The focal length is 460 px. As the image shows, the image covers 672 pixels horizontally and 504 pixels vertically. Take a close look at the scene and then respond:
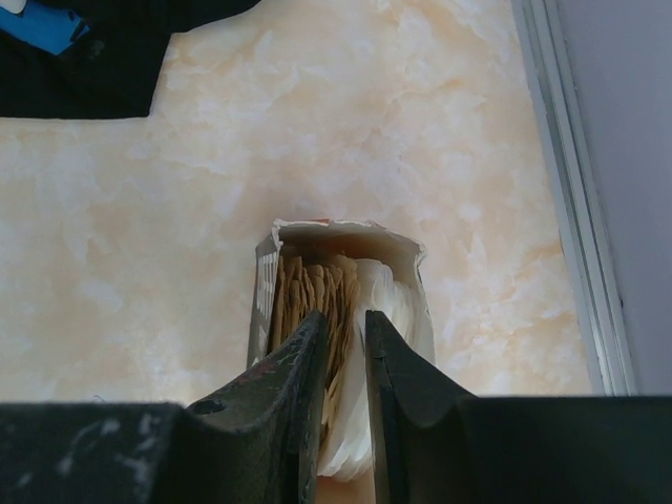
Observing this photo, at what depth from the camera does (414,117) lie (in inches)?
11.60

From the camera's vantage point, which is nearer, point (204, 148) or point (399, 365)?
point (399, 365)

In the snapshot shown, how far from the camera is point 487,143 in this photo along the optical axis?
30.5 cm

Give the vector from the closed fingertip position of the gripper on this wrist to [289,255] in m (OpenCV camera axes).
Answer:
(-0.020, -0.020, 0.013)

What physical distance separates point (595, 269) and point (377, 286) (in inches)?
10.24

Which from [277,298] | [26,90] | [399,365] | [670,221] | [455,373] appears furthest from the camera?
[670,221]

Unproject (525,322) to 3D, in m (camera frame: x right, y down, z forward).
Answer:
(0.132, 0.049, 0.308)

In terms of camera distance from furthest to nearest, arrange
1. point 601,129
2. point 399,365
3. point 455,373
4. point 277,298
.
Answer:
point 601,129 → point 455,373 → point 277,298 → point 399,365

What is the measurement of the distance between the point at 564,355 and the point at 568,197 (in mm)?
115

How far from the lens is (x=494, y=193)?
1.001 feet

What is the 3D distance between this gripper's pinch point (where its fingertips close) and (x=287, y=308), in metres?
0.02

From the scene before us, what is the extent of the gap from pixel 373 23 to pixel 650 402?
0.30 m

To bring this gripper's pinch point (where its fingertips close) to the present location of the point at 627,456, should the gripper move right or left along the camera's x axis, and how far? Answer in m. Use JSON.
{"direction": "right", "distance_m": 0.016}

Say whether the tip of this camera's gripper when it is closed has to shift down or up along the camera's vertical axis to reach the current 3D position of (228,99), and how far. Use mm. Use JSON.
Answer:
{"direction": "up", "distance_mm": 112}

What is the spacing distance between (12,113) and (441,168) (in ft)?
0.81

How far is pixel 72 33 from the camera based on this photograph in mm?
230

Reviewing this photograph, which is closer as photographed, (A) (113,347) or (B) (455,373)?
(A) (113,347)

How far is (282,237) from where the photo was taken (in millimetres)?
152

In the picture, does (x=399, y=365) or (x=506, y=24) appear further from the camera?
(x=506, y=24)

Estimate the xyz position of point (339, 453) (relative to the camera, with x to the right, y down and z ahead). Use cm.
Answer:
(0.2, 7.5, 16.8)

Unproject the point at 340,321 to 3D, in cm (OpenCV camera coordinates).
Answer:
(0.2, 2.5, 16.1)

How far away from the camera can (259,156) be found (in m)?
0.28

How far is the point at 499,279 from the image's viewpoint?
0.999ft

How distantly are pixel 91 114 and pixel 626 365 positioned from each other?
0.43 meters

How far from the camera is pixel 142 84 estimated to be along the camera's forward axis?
9.99 inches

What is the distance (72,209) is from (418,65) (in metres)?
0.23

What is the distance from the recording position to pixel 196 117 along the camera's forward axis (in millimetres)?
268
